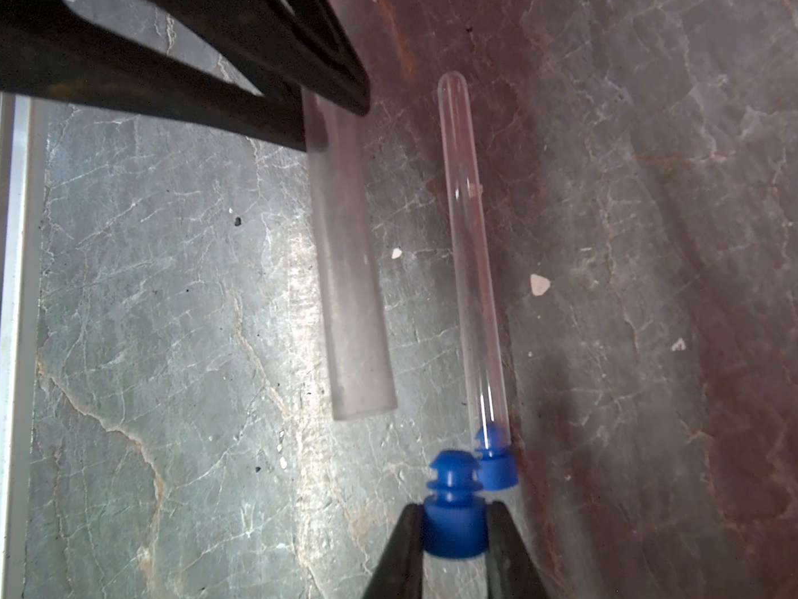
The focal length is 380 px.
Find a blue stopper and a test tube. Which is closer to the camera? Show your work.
Blue stopper: pixel (453, 537), depth: about 8.7 cm
Test tube: pixel (487, 405), depth: about 15.7 cm
Comparison: 8.7 < 15.7
Closer: blue stopper
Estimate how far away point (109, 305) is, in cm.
17.8
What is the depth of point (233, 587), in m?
0.15
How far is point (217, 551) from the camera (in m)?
0.16
